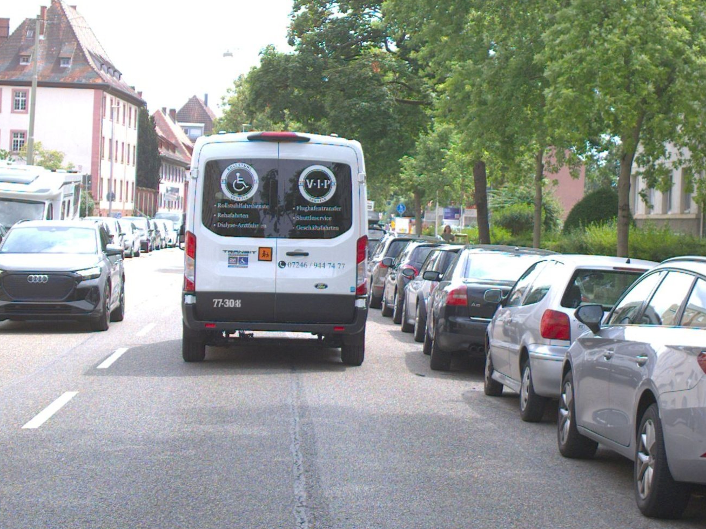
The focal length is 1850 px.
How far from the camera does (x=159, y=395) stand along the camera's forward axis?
16608 mm

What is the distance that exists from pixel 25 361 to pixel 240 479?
1040cm

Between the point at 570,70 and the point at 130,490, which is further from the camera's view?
the point at 570,70

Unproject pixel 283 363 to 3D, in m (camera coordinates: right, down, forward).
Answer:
(-0.79, 1.11, 20.98)

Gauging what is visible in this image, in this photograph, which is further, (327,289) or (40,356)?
(40,356)

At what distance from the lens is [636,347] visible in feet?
37.5

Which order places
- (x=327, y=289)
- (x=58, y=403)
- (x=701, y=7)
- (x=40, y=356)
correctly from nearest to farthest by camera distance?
(x=58, y=403), (x=327, y=289), (x=40, y=356), (x=701, y=7)

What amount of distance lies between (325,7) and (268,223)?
42.4 meters

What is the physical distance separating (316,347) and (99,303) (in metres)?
7.53

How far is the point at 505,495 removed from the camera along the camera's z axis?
35.7 ft

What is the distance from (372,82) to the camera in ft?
191

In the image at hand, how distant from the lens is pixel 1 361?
69.4 feet

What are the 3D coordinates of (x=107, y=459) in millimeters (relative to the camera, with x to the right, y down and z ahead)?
(-1612, 1273, 12148)

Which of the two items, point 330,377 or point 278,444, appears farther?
point 330,377

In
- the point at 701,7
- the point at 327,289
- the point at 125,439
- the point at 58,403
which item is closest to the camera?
the point at 125,439

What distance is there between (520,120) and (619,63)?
14.8 feet

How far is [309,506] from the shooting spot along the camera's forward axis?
10022mm

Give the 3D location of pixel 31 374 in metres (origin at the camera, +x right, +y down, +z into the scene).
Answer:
(-3.39, 1.15, 19.41)

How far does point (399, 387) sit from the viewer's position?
18.3 m

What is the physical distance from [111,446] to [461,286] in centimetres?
917

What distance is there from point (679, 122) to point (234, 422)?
21172 mm

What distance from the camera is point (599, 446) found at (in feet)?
41.5

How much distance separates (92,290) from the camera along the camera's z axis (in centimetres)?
2683
